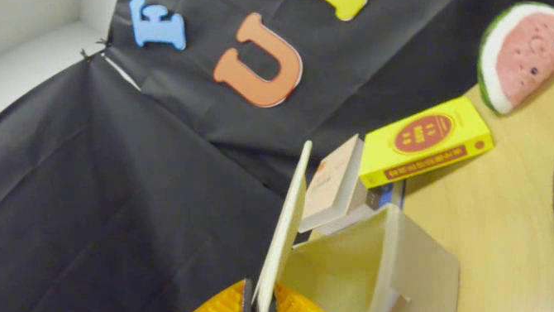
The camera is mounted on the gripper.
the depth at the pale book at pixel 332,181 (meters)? 0.626
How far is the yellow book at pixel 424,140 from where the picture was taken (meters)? 0.486
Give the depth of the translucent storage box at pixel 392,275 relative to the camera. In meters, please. 0.188
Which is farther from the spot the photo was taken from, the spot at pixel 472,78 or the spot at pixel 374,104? spot at pixel 374,104
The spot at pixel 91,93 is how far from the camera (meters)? 0.985
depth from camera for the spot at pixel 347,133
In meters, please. 0.902
